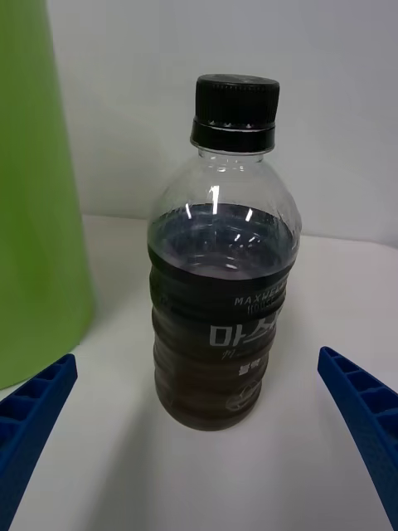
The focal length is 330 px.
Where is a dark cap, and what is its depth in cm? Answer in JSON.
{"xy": [236, 113], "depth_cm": 11.1}
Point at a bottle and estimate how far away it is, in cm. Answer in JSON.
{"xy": [222, 291], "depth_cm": 13.1}
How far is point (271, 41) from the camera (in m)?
0.298
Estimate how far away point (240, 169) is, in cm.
12.7
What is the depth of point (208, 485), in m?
0.171
